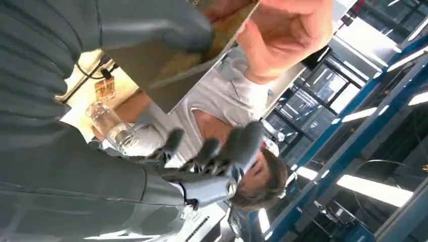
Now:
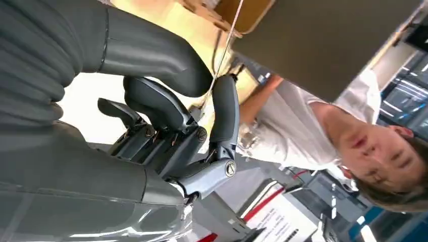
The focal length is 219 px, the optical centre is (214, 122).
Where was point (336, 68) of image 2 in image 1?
[174, 84]
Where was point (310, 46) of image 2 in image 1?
[160, 58]
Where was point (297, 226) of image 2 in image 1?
[208, 214]
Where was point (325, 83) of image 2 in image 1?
[163, 97]
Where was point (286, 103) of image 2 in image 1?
hidden
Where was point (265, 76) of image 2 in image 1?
hidden
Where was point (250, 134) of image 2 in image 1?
[125, 133]
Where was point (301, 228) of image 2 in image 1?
[212, 215]
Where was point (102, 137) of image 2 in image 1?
out of view
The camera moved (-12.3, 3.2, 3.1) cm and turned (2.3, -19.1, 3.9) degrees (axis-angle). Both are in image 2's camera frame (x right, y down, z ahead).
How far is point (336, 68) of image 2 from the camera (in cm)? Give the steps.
In image 1: (174, 84)
Lens distortion: small
With the camera's turn undone = (174, 84) rotated by (-2.3, 19.1, -3.9) degrees = (245, 94)
Disparity in x = 245 − 336 = -91 px
Pixels from centre = 245 − 214 = 31 px
Depth = (focal length × move right − pixels from centre × move ahead) / disparity = (219 × (-12.3) − 31 × 3.1) / (-91) = (-2693.7 − 96.1) / (-91) = -2789.8 / (-91) = 30.7 cm
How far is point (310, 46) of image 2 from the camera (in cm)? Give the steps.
In image 1: (160, 58)
Lens distortion: small
With the camera's turn undone = (160, 58) rotated by (-2.3, 19.1, -3.9) degrees = (230, 70)
Disparity in x = 230 − 310 = -80 px
Pixels from centre = 230 − 214 = 16 px
Depth = (focal length × move right − pixels from centre × move ahead) / disparity = (219 × (-12.3) − 16 × 3.1) / (-80) = (-2693.7 − 49.6) / (-80) = -2743.3 / (-80) = 34.3 cm
